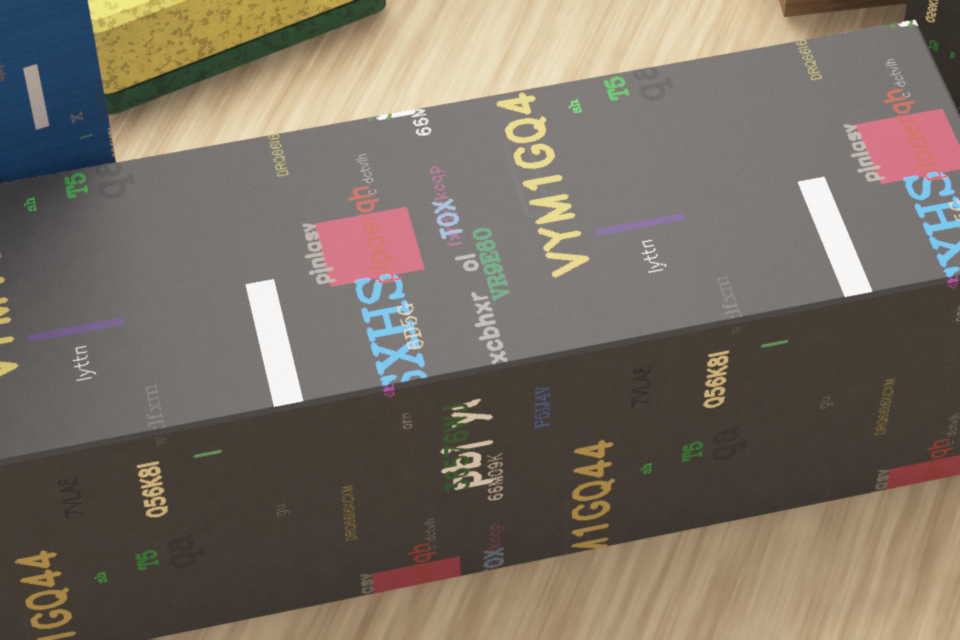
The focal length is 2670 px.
Measured in 3D, the distance from point [718, 411] to point [669, 126] is 2.2 in.
Straight-line distance, point [606, 595] to point [138, 265]: 4.5 in.
The distance from the camera to point [618, 78] is 20.6 in.
In camera coordinates, point [718, 411] has a depth of 20.0 in.
The straight-line distance between point [86, 325] and point [533, 336] is 3.2 in.
Relative to the camera, point [138, 265] sits at a depth of 19.5 in.
